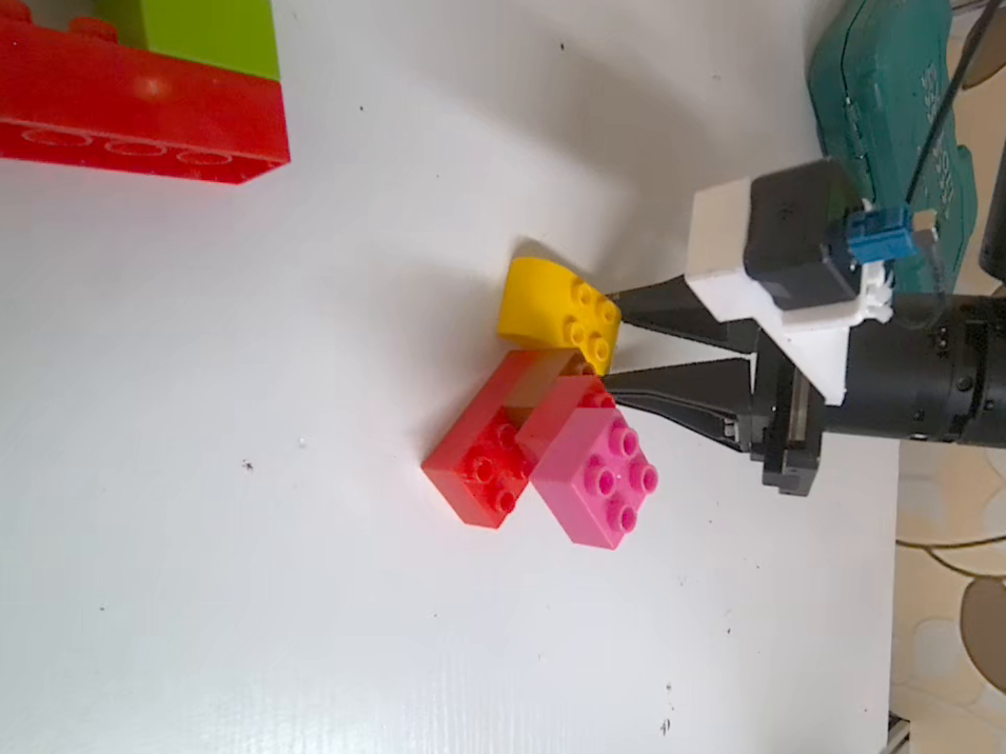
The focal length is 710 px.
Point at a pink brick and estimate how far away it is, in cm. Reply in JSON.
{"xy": [594, 474], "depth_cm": 24.5}
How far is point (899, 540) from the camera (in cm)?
79.0
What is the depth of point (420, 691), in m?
0.266
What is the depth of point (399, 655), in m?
0.258
